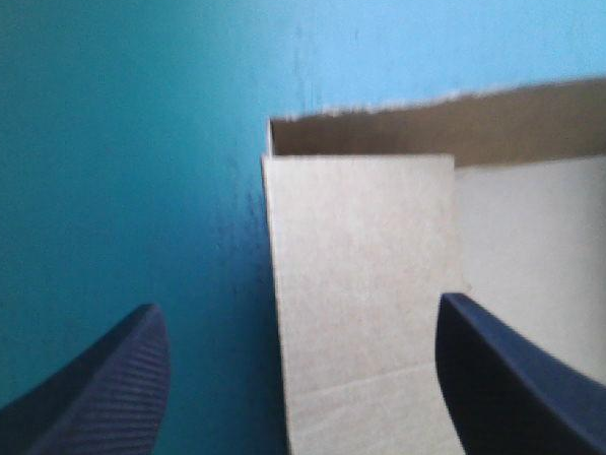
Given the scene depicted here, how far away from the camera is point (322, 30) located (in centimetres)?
31.0

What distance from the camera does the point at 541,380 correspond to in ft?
0.27

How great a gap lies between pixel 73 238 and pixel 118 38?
0.13 m

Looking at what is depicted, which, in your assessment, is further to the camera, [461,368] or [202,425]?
[202,425]

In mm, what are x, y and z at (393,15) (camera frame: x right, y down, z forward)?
(56, -132, 310)

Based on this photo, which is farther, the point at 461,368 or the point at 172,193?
the point at 172,193

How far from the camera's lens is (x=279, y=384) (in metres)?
0.30

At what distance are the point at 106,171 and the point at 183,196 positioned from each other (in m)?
0.05

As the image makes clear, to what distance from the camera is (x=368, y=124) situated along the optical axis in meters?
0.22

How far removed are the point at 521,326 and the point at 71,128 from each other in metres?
0.30

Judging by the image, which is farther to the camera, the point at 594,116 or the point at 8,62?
the point at 8,62

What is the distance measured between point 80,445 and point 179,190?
0.24 m

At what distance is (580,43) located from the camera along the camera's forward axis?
1.014ft

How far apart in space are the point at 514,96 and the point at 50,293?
0.28 meters

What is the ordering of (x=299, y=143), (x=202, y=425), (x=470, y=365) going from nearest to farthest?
(x=470, y=365) → (x=299, y=143) → (x=202, y=425)

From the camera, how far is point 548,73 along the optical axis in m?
0.31

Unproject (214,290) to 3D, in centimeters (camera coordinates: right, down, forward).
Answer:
(-5.4, 3.9, 30.7)

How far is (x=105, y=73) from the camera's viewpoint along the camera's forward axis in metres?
0.31

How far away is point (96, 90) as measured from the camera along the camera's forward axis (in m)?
0.31

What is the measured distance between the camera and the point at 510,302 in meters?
0.31

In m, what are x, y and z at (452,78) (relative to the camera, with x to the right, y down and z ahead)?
(0.092, -0.092, 0.309)

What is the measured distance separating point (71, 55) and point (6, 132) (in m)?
0.06

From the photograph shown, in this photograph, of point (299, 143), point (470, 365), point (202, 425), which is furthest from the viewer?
point (202, 425)
